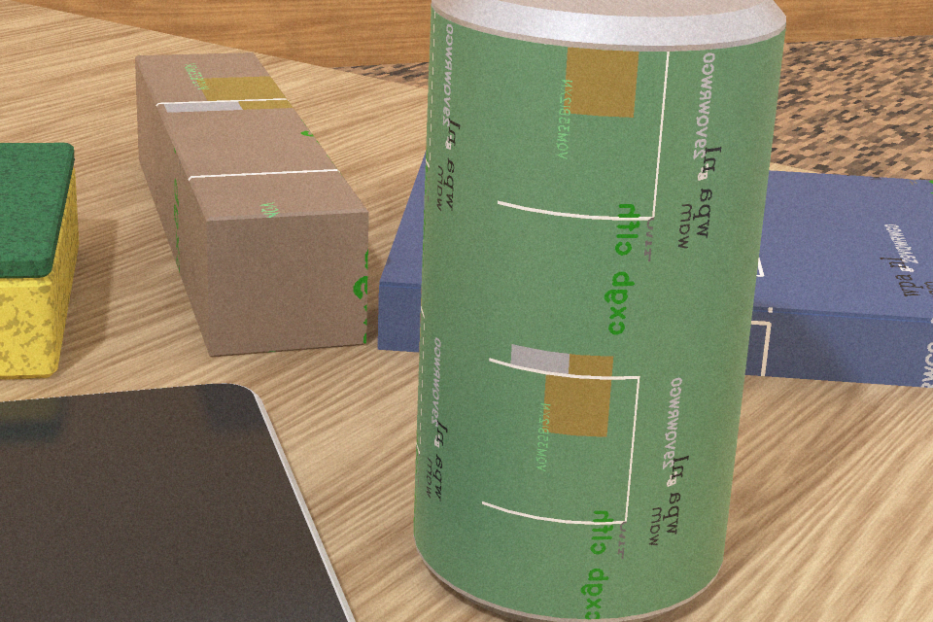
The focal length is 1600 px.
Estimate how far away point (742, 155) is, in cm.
28.7
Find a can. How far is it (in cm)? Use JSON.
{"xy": [588, 295], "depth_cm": 28.6}
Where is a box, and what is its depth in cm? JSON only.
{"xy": [251, 207], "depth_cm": 42.4}
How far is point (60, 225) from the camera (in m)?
0.43
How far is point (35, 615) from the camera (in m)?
0.30
